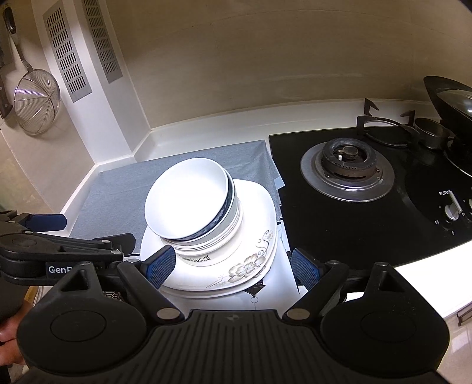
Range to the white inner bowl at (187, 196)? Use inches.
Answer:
11.2in
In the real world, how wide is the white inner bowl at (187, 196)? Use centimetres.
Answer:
11.7cm
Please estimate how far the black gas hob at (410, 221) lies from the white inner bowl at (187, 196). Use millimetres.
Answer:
360mm
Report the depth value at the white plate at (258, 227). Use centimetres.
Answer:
30.7cm
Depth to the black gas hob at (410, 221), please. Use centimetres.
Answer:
29.5cm
